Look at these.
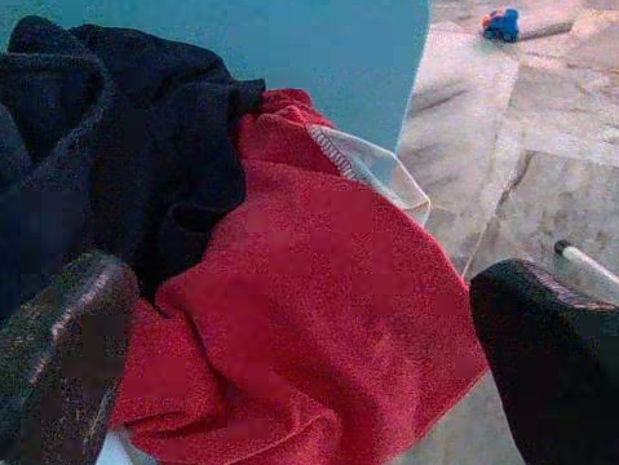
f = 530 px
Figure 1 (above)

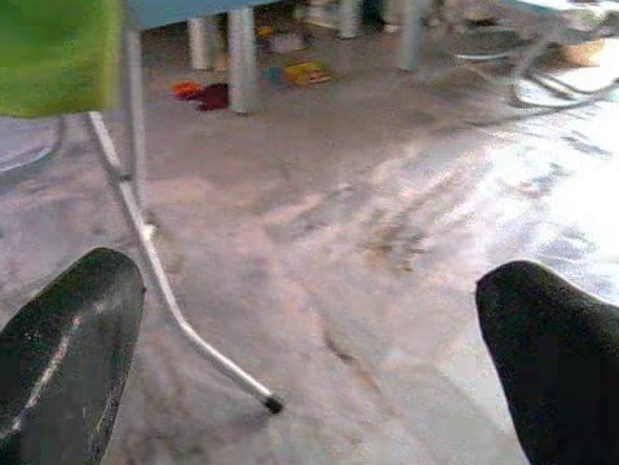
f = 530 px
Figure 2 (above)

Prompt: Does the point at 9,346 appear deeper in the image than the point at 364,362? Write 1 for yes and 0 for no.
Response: 0

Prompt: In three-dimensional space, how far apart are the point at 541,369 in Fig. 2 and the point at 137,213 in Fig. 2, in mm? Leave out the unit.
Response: 774

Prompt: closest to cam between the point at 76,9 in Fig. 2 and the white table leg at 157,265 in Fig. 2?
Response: point at 76,9 in Fig. 2

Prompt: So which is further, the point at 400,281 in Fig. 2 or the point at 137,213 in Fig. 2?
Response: point at 400,281 in Fig. 2

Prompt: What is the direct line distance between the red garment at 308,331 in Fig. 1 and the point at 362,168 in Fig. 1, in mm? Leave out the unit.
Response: 71

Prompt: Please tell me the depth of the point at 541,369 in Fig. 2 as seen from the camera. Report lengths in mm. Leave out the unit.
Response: 83

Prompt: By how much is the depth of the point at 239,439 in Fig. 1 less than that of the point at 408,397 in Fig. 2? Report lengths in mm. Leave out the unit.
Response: 765

